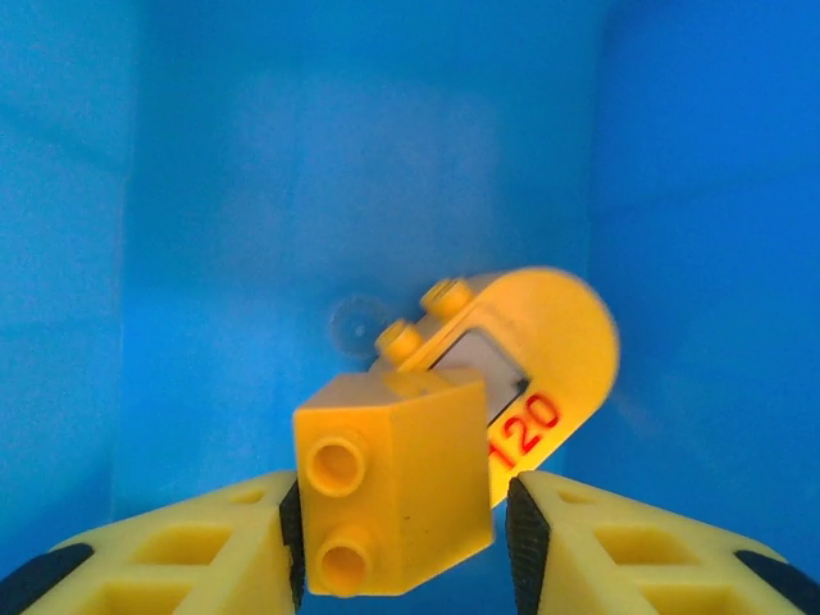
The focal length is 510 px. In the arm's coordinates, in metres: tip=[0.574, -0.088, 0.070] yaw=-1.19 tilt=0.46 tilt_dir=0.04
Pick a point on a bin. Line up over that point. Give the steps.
Bin: at (194, 192)
Where the gripper would land: (410, 495)
Error right in the image ≈ -0.049 m
Error up in the image ≈ 0.066 m
Image right, in the arm's axes = (cos(yaw), sin(yaw)) = (cos(-1.19), sin(-1.19)) = (0.372, -0.928)
Image up, in the arm's axes = (-sin(yaw), cos(yaw)) = (0.928, 0.372)
Move = error right × image right + error up × image up = -0.049 × (0.372, -0.928) + 0.066 × (0.928, 0.372) = (0.043, 0.070) m
Target = tip + move = (0.574, -0.088) + (0.043, 0.070) = (0.617, -0.018) m
Length of the move = √(0.043² + 0.070²) = 0.082 m
Lined up to begin with (within 0.02 m)? 0.082 ≥ 0.02, so no
